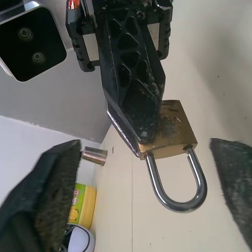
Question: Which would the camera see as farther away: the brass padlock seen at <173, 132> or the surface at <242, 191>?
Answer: brass padlock seen at <173, 132>

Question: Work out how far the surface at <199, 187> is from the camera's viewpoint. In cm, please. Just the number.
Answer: 9.5

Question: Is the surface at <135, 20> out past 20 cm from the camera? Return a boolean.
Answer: false

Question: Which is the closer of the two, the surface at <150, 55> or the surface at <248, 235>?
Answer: surface at <248, 235>

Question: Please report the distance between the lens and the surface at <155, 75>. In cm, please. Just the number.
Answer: 9.5

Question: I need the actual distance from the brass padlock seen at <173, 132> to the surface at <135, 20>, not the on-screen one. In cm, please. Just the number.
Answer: 6.1

